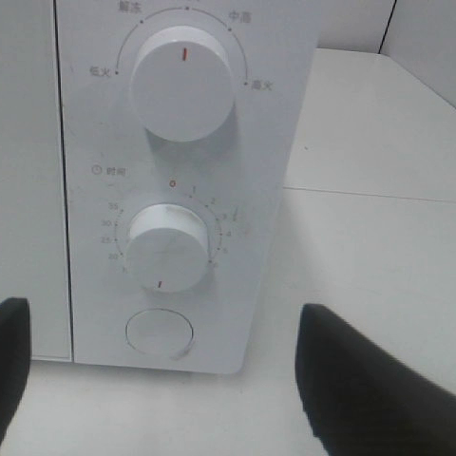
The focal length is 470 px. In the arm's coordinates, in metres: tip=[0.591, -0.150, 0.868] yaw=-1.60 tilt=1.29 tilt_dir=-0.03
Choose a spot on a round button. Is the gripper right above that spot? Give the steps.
Round button: at (158, 332)
Spot straight below the gripper: below the picture
Offset right in the picture: about -0.001 m
Offset up in the picture: about 0.083 m
Picture right, in the arm's axes = (cos(yaw), sin(yaw)) = (cos(-1.60), sin(-1.60)) = (-0.029, -1.000)
Picture up, in the arm's axes = (-sin(yaw), cos(yaw)) = (1.000, -0.029)
Move = offset right * picture right + offset up * picture up = -0.001 * (-0.029, -1.000) + 0.083 * (1.000, -0.029) = (0.083, -0.001) m
Target = tip + move = (0.591, -0.150) + (0.083, -0.001) = (0.674, -0.151) m
Length of the move = sqrt(0.083^2 + (-0.001)^2) = 0.083 m
Lined up (within 0.02 m)? 0.083 >= 0.02, so no
